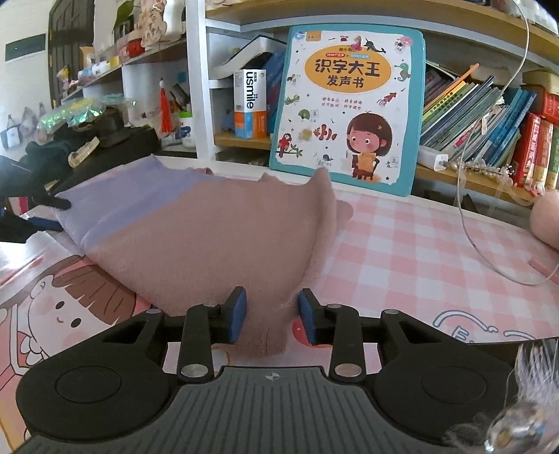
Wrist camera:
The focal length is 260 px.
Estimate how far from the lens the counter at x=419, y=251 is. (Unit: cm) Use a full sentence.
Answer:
The counter at x=419, y=251 appears at a camera distance of 23.1 centimetres.
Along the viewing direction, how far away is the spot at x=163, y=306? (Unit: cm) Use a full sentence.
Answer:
The spot at x=163, y=306 lies at roughly 15.2 centimetres from the camera.
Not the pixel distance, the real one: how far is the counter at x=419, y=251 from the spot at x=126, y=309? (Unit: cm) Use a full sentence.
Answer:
The estimated distance from the spot at x=126, y=309 to the counter at x=419, y=251 is 26.9 centimetres.
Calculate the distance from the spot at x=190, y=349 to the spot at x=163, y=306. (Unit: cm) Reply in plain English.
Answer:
Straight-line distance, the spot at x=190, y=349 to the spot at x=163, y=306: 10.0 centimetres.
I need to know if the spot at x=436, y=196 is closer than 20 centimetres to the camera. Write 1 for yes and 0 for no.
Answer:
0
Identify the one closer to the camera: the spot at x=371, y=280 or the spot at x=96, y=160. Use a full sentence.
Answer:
Between the spot at x=371, y=280 and the spot at x=96, y=160, the one closer to the camera is the spot at x=371, y=280.
